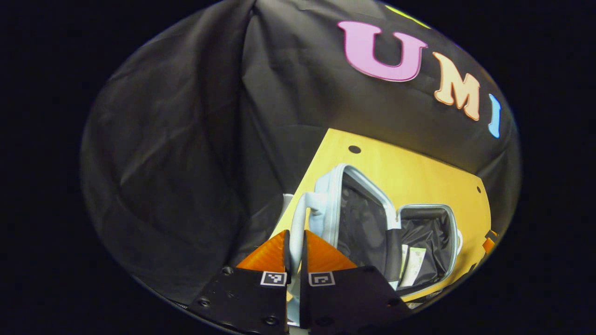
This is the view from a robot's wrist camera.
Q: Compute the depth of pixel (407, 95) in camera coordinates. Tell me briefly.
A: 381 mm.
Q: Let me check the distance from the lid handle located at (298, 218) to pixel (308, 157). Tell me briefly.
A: About 730 mm.
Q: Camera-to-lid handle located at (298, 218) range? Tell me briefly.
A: Around 138 mm.
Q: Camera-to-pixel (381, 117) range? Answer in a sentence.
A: Pixel (381, 117) sits about 514 mm away.
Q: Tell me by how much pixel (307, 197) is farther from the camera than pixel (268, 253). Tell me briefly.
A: Roughly 75 mm farther from the camera.
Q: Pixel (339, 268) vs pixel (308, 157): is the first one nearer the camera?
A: Yes.
